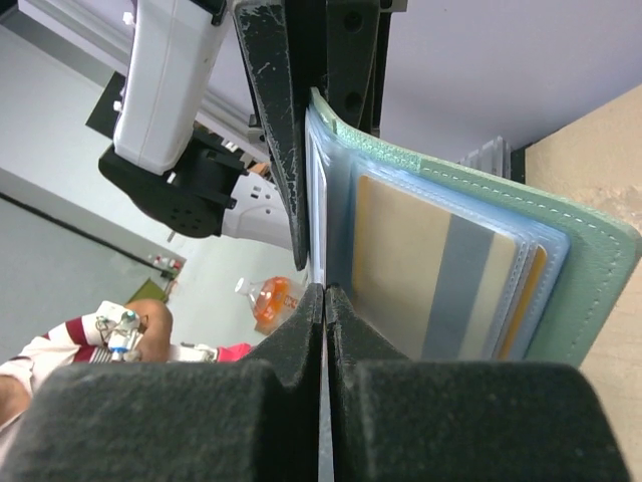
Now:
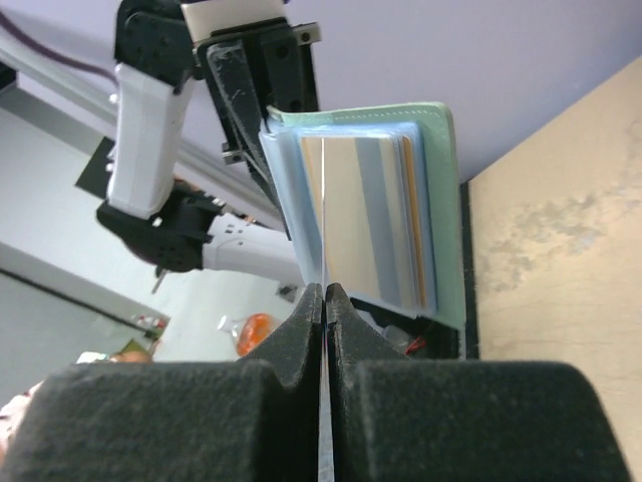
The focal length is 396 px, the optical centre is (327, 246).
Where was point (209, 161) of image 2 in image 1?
[233, 111]
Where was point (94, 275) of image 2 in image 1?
[110, 213]
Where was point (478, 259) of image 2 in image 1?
hidden
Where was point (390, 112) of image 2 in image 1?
moved
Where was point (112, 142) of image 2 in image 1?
[125, 78]
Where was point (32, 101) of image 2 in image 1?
[39, 24]
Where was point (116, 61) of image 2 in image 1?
out of view
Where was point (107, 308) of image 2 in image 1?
[124, 246]
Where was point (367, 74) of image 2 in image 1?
[421, 15]
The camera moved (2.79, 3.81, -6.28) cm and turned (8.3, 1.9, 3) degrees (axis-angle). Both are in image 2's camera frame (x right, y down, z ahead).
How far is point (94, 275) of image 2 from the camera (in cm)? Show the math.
In image 1: (110, 213)
Lens distortion: small
With the camera's turn undone = (110, 213) rotated by (-8.3, -1.9, -3) degrees = (93, 282)
Parallax in y = 282 - 275 = 7 px, too small to triangulate
Depth by eye ≈ 264.6 cm
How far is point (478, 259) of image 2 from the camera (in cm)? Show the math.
In image 1: hidden, so can't triangulate
Depth by eye ≈ 56.1 cm
